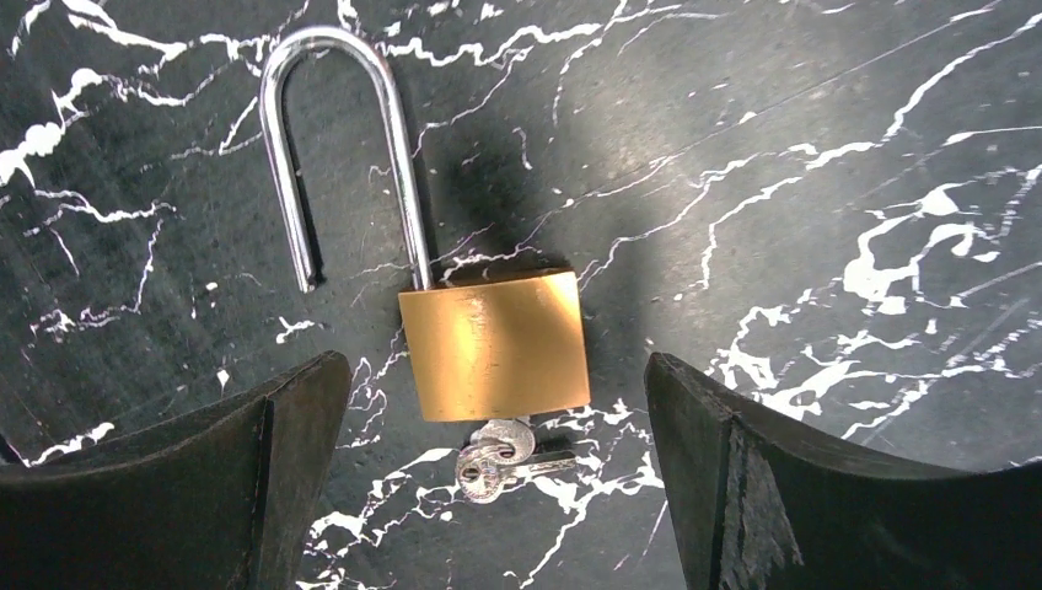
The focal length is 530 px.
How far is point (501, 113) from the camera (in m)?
0.16
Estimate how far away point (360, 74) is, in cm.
16.4
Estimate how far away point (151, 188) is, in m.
0.18
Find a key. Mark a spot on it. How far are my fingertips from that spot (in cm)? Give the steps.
Where the fingertips would meet: pixel (493, 363), depth ≈ 14.9 cm
Key: pixel (508, 430), depth ≈ 18.4 cm
Forward = object depth - fingertip depth = 18.4 - 14.9 = 3.5 cm
Right of the fingertips ≈ 0.3 cm
Down from the fingertips ≈ 2.7 cm
Straight-line distance = √(forward² + right² + down²) = √(3.5² + 0.3² + 2.7²) = 4.4 cm
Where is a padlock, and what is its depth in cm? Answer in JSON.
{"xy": [493, 331], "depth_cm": 16.9}
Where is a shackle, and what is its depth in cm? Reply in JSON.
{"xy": [316, 37], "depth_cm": 16.0}
